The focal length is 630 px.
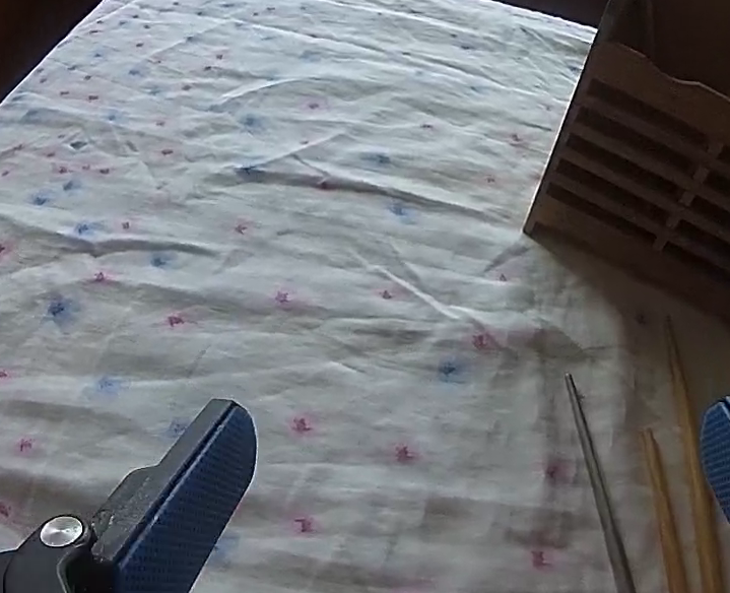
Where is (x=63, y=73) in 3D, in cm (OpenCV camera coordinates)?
(-20.2, -13.6, 35.7)

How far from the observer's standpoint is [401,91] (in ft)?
1.298

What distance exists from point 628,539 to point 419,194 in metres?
0.202

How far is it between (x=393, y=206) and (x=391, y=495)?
0.156 m

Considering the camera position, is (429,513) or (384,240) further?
(384,240)

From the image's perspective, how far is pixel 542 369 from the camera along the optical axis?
26.4 cm

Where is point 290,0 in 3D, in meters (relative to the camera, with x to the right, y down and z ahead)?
(-0.067, -0.235, 0.466)

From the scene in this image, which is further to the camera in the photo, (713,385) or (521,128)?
(521,128)

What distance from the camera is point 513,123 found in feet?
1.296

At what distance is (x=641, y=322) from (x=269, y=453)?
7.48 inches

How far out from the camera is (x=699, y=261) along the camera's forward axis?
0.285 meters

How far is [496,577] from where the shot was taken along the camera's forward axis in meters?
0.200

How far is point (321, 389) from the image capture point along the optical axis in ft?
0.797

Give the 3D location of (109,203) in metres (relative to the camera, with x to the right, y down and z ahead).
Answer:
(-0.128, -0.042, 0.291)

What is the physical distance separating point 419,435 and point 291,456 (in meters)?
0.050

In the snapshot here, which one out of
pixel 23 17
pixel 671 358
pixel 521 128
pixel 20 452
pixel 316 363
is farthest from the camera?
pixel 23 17

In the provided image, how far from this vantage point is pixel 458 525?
8.36 inches

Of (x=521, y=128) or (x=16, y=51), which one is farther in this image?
(x=16, y=51)

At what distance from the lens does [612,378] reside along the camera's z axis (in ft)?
0.869

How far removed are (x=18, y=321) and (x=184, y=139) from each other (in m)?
0.143

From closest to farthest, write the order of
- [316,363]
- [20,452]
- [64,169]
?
1. [20,452]
2. [316,363]
3. [64,169]

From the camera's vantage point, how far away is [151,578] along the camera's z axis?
80 millimetres

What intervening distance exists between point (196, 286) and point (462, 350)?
0.118m
